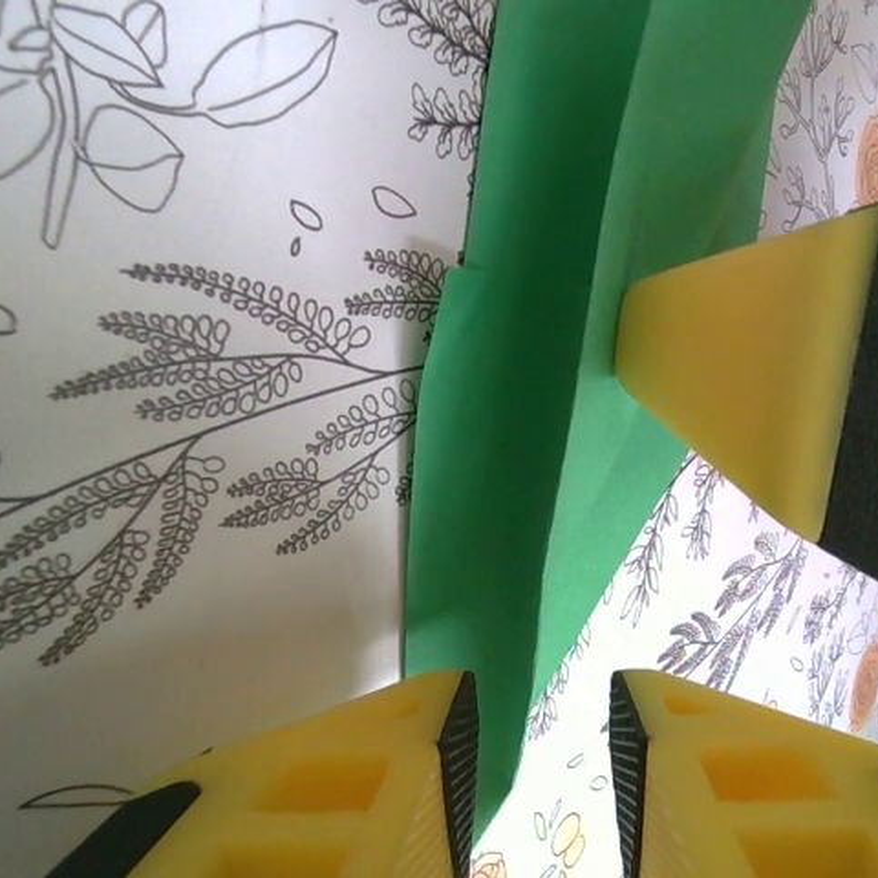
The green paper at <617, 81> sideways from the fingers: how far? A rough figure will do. 0.01 metres right or so.
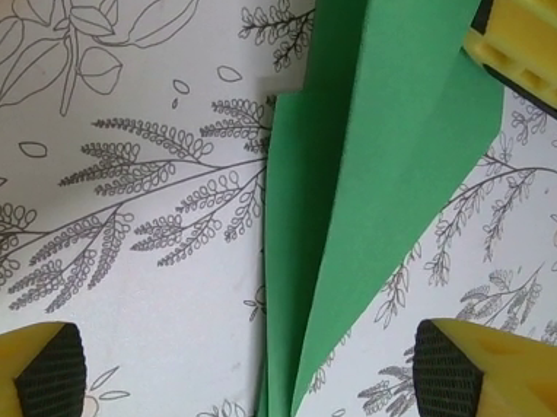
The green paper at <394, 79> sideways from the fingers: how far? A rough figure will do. 0.04 metres right or so.
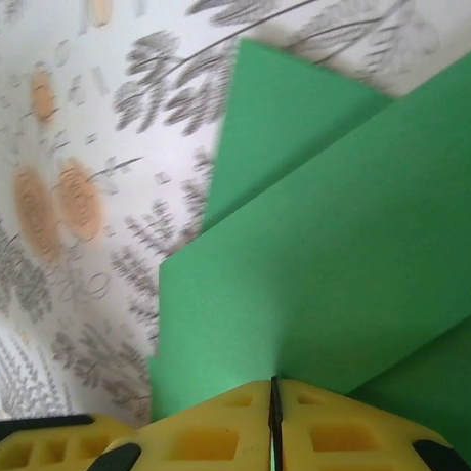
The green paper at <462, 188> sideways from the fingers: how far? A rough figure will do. 0.03 metres right or so.
